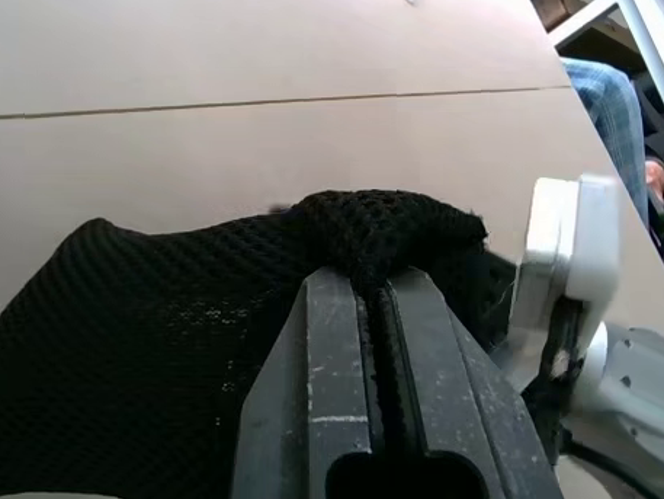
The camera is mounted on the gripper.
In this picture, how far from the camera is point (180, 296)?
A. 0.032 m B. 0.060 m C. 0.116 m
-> C
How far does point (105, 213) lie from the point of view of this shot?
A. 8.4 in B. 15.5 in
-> A
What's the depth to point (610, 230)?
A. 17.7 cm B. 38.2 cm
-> A
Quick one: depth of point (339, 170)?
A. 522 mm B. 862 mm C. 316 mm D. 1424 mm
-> C
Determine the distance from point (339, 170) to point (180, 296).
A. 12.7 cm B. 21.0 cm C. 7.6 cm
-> B
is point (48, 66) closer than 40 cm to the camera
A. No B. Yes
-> B
